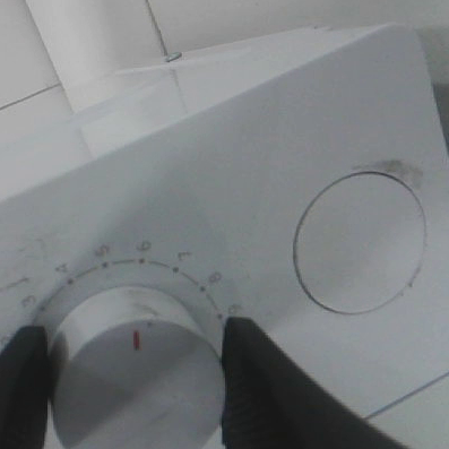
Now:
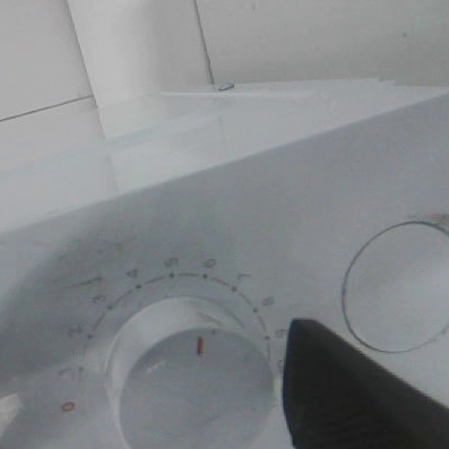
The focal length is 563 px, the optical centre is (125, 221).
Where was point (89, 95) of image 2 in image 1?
[57, 83]
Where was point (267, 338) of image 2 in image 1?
[220, 317]
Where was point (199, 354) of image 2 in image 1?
[137, 349]
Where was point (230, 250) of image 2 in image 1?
[165, 229]
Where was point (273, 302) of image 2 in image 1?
[220, 278]
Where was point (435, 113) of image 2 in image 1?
[369, 51]
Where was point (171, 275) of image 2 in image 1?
[104, 264]
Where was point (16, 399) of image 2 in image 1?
out of view
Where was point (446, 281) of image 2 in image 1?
[404, 230]
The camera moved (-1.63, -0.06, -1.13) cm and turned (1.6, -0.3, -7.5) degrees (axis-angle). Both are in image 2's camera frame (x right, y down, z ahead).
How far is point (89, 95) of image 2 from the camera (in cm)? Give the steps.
Same point in image 1: (57, 83)
Lens distortion: small
Without the rotation = (57, 83) rotated by (-1.6, 0.3, 7.5) degrees = (78, 92)
Shift in x = 78 − 89 = -11 px
Pixels from centre = 78 − 125 = -47 px
Depth = (focal length × move right − pixels from centre × move ahead) ÷ shift = (563 × (-1.63) − (-47) × (-1.13)) ÷ (-11) = (-917.69 − 53.11) ÷ (-11) = -970.8 ÷ (-11) = 88.3 cm
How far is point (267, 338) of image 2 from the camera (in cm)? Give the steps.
Same point in image 1: (220, 317)
Lens distortion: small
Without the rotation = (220, 317) rotated by (-1.6, 0.3, 7.5) degrees = (209, 345)
Shift in x = 209 − 267 = -58 px
Pixels from centre = 209 − 125 = 84 px
Depth = (focal length × move right − pixels from centre × move ahead) ÷ shift = (563 × (-1.63) − 84 × (-1.13)) ÷ (-58) = (-917.69 − (-94.92)) ÷ (-58) = -822.77 ÷ (-58) = 14.2 cm
